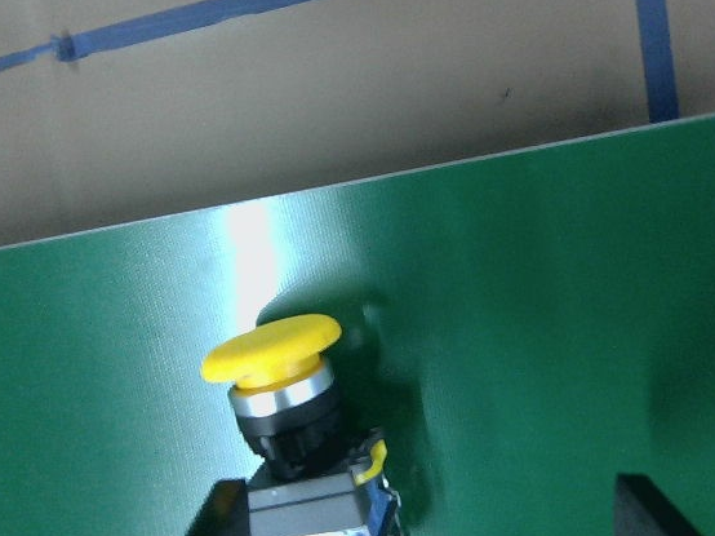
physical length of the yellow button at (272, 357) (centimeters): 4
